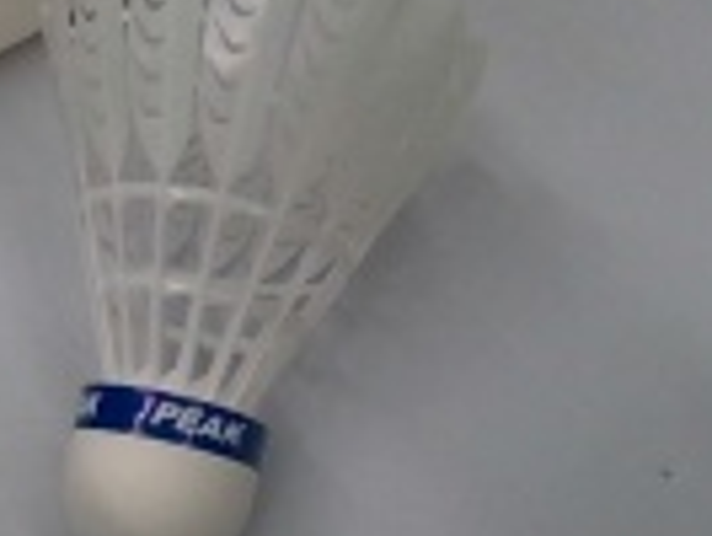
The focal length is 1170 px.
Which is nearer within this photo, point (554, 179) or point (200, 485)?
point (200, 485)

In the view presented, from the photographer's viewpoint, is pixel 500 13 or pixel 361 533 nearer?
pixel 361 533

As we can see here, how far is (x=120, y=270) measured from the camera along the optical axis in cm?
15.0

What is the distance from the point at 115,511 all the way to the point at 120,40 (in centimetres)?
6.0

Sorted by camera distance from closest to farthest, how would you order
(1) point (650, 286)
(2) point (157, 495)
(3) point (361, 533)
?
1. (2) point (157, 495)
2. (3) point (361, 533)
3. (1) point (650, 286)

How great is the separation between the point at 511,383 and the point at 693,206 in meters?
0.043

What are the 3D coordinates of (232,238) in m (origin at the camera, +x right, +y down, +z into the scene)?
(-0.016, -0.004, 0.147)

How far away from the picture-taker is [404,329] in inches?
7.14

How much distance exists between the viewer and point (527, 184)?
19.5 cm

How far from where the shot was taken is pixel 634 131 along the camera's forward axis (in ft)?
0.658

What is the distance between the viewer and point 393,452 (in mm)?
170

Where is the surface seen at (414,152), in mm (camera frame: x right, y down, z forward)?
(7, -15, 163)

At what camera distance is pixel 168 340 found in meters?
0.147

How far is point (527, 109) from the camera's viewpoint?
0.667 feet

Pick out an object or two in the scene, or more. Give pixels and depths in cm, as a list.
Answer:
- white shuttlecock (195, 302): 14.7 cm

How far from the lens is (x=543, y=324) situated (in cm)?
18.2

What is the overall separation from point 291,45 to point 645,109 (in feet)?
0.257

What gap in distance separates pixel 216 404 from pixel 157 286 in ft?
0.055
